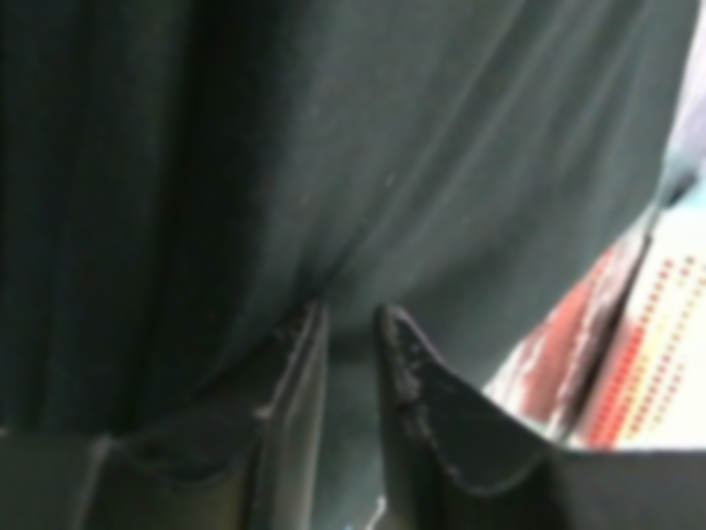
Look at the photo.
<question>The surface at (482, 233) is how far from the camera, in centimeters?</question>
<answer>20.2 cm.</answer>
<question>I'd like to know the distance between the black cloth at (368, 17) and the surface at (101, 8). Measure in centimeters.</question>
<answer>4.6 cm.</answer>
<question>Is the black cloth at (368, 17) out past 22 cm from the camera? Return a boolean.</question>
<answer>False</answer>
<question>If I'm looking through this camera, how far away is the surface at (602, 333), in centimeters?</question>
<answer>59.5 cm.</answer>
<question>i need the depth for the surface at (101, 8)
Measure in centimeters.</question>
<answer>8.4 cm.</answer>
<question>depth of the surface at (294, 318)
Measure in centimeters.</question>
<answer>13.3 cm.</answer>
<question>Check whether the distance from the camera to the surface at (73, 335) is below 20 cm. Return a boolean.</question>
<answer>True</answer>
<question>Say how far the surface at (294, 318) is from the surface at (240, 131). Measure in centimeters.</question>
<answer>4.2 cm.</answer>
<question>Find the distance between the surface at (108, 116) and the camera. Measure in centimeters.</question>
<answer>9.1 cm.</answer>
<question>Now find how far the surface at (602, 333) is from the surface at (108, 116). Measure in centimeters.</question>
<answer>56.2 cm.</answer>
